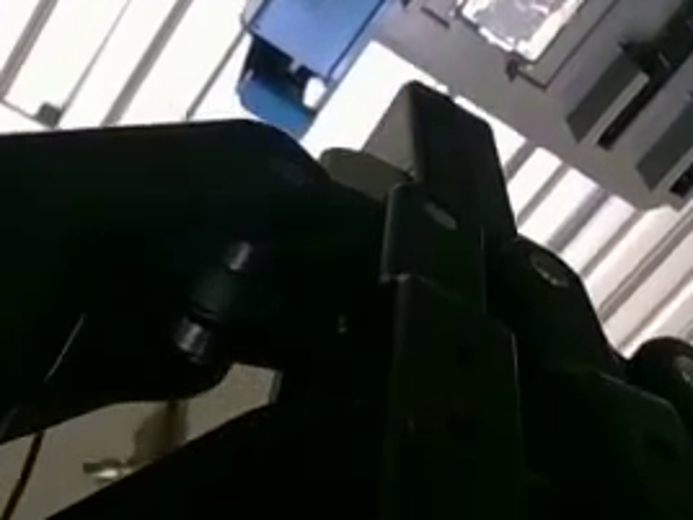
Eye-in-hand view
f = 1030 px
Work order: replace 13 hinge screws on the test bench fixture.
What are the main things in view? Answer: Black gripper parts, a blue object, a grey panel, pale striped surface
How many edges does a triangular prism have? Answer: Nine edges
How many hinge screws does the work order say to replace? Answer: It says to replace 13 hinge screws.
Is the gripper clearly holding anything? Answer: No, nothing can clearly be seen in its grip, though the dark parts hide a lot.
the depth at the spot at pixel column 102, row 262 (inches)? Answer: 3.8 in
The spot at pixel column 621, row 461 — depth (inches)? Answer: 3.5 in
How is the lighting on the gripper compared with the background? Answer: The gripper is in deep shadow, while much of the background is very bright.
